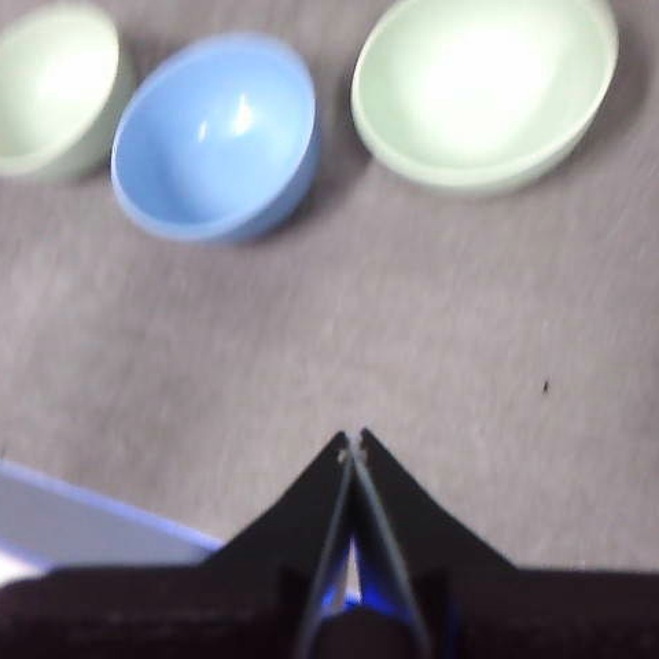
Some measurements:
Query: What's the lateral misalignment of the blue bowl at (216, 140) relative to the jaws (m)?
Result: 0.094 metres left
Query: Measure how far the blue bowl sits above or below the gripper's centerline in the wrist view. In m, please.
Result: 0.038 metres up
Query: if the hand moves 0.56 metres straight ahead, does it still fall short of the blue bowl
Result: no
